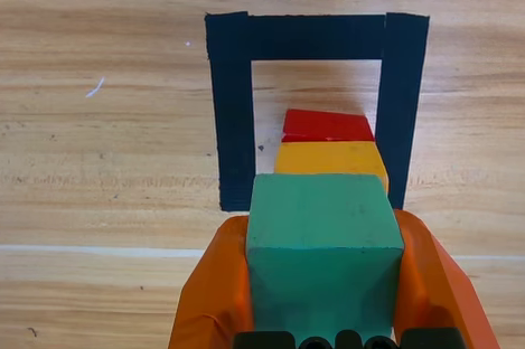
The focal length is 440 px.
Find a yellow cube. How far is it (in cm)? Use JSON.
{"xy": [298, 157], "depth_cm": 16.9}
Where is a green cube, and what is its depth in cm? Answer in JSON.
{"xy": [326, 245], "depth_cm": 11.5}
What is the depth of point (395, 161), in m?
0.232
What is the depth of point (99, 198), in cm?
24.9
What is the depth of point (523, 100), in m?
0.215
